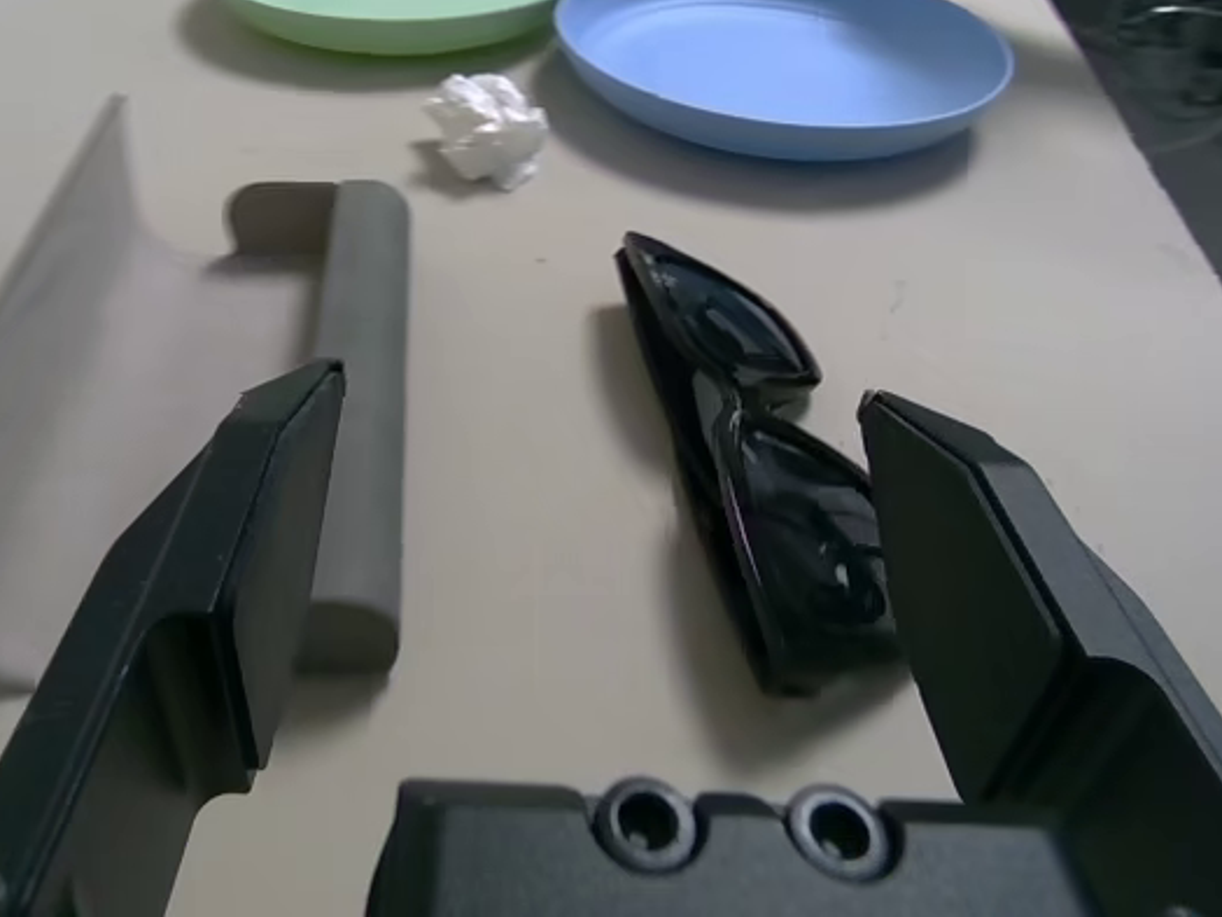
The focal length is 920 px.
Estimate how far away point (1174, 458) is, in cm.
25.2
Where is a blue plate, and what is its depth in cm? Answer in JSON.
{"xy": [749, 54], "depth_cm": 43.7}
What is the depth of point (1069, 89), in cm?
42.9
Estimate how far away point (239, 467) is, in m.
0.095
